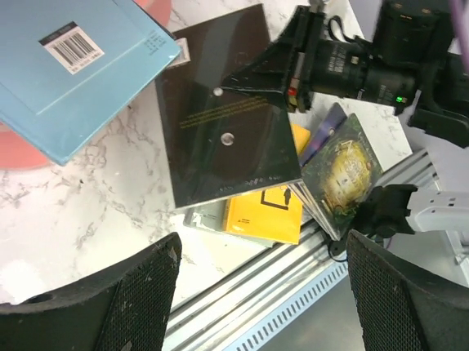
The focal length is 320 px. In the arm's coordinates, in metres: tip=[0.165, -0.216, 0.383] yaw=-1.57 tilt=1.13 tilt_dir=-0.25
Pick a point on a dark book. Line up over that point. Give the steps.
Dark book: at (230, 143)
Going straight down, the gripper lands at: (145, 251)
Gap right in the image ≈ 0.057 m
Gap up in the image ≈ 0.117 m
Image right, in the arm's axes = (cos(yaw), sin(yaw)) = (cos(-1.57), sin(-1.57)) = (0.001, -1.000)
Image up, in the arm's axes = (-sin(yaw), cos(yaw)) = (1.000, 0.001)
Move = gap right × image right + gap up × image up = 0.057 × (0.001, -1.000) + 0.117 × (1.000, 0.001) = (0.117, -0.057) m
New position = tip + move = (0.165, -0.216) + (0.117, -0.057) = (0.282, -0.273) m
Length of the move = √(0.117² + (-0.057)²) = 0.130 m
Lined up already (within 0.02 m)? 0.130 ≥ 0.02, so no
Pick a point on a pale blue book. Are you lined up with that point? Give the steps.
Pale blue book: at (78, 57)
Going straight down, the gripper lands at: (145, 251)
Gap right in the image ≈ -0.094 m
Gap up in the image ≈ 0.147 m
Image right, in the arm's axes = (cos(yaw), sin(yaw)) = (cos(-1.57), sin(-1.57)) = (0.001, -1.000)
Image up, in the arm's axes = (-sin(yaw), cos(yaw)) = (1.000, 0.001)
Move = gap right × image right + gap up × image up = -0.094 × (0.001, -1.000) + 0.147 × (1.000, 0.001) = (0.147, 0.094) m
New position = tip + move = (0.165, -0.216) + (0.147, 0.094) = (0.312, -0.122) m
Length of the move = √(0.147² + 0.094²) = 0.174 m
Lined up (within 0.02 m)? 0.174 ≥ 0.02, so no
